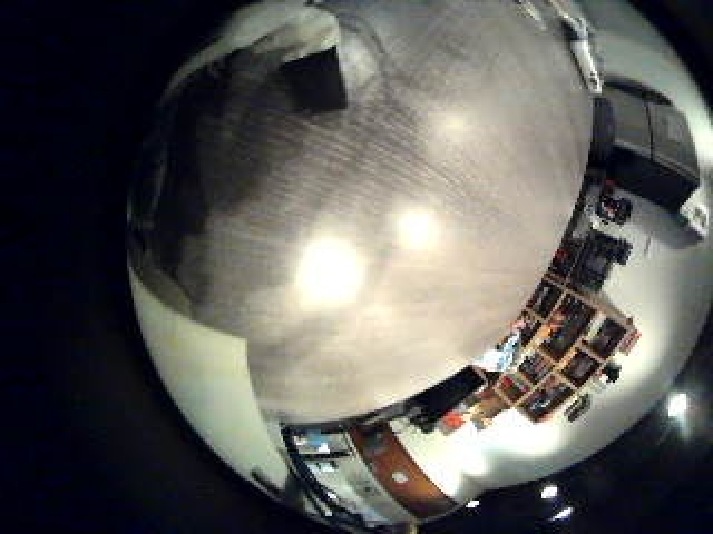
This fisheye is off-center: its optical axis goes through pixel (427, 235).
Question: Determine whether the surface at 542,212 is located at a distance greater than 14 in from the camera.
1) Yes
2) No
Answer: 2

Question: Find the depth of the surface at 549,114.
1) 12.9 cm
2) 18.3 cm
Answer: 1

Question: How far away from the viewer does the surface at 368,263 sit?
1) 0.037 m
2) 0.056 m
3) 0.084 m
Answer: 3

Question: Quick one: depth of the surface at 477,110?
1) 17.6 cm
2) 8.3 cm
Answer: 2

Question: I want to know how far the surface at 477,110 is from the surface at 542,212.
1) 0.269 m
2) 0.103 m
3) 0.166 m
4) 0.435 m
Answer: 3

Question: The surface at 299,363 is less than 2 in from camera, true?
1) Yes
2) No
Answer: 2

